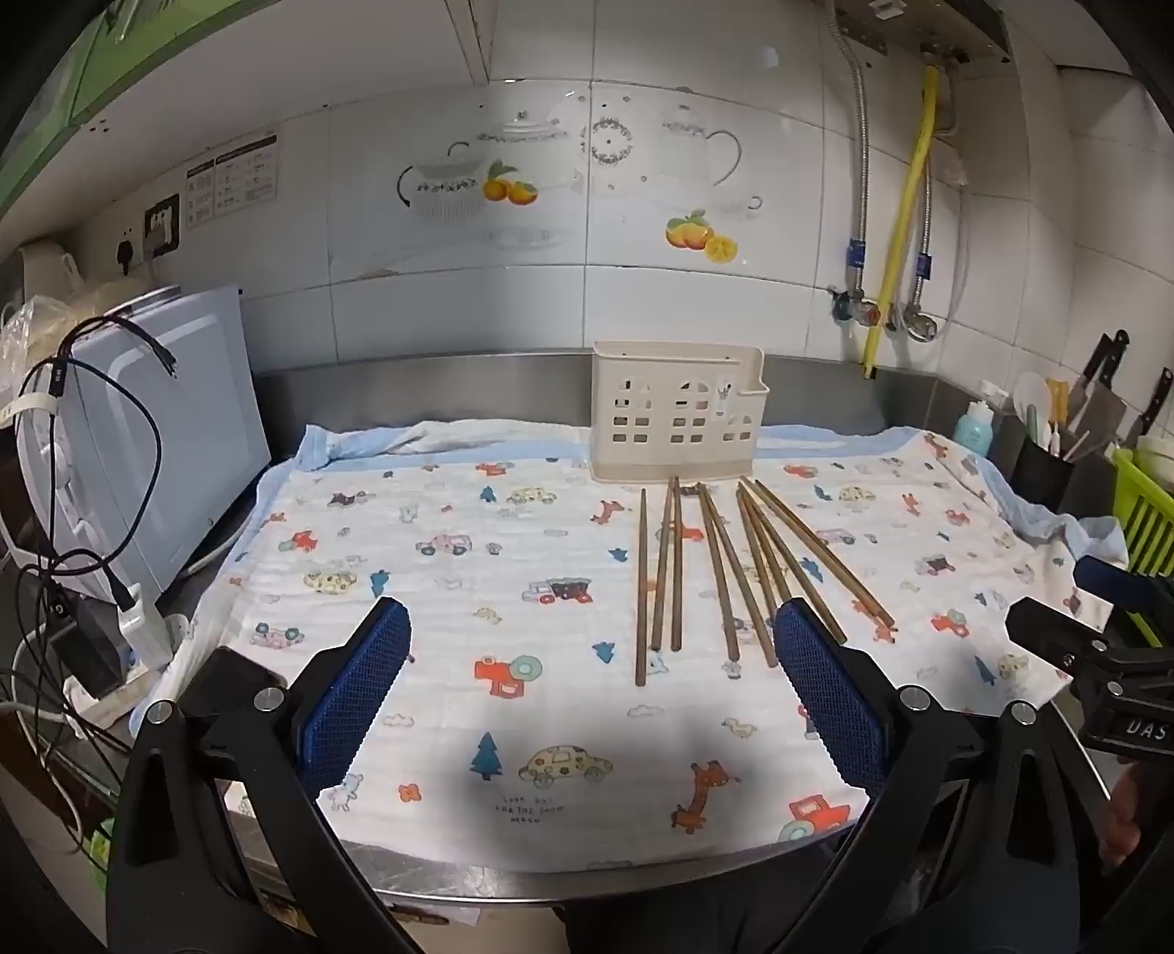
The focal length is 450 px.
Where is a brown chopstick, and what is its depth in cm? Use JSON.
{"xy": [706, 501], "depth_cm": 45.9}
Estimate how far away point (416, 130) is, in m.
0.40
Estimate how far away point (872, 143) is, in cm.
44.4
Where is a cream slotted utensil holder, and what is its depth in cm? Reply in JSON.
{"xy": [670, 409], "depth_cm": 45.8}
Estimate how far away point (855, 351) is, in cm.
61.6
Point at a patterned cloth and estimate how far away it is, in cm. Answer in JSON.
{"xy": [515, 746], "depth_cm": 22.8}
